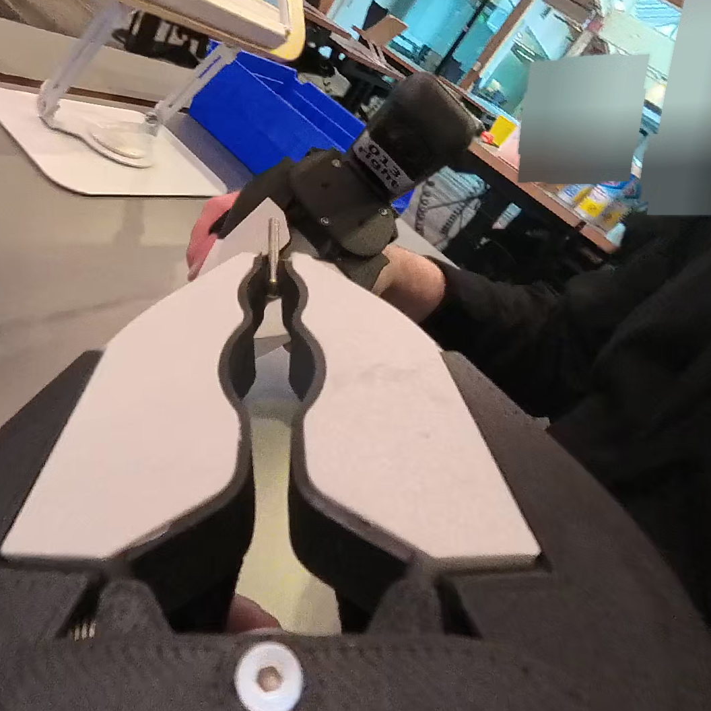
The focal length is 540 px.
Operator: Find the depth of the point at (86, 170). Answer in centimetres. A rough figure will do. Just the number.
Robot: 44
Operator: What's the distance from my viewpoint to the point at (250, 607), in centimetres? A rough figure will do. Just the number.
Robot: 26
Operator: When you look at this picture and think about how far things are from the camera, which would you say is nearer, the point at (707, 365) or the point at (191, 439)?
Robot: point at (191, 439)
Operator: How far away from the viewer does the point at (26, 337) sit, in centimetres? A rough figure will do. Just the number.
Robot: 29
